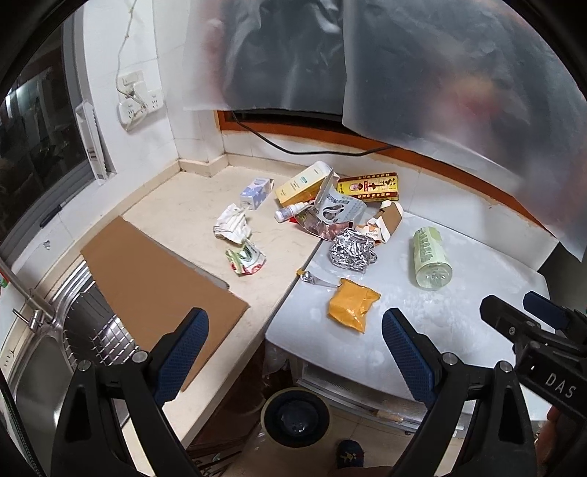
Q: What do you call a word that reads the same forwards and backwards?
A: It is called a palindrome, and "level" is one example.
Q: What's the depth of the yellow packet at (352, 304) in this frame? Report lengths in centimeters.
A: 29.5 centimetres
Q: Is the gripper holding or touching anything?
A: No, it doesn't appear to be holding or touching anything.
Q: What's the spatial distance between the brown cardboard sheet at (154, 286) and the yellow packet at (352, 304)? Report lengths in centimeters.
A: 33.0 centimetres
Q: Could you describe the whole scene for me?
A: This looks like a kitchen corner with pale counters, a metal sink on the left and a brown board lying partly over it. Crumpled wrappers, small boxes and a green-and-white cylinder are scattered on the counter and a white table. Translucent plastic sheeting hangs above, and a round black bin stands on the floor below.
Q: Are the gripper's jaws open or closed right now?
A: They are open.
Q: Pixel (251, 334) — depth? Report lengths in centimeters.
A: 30.0 centimetres
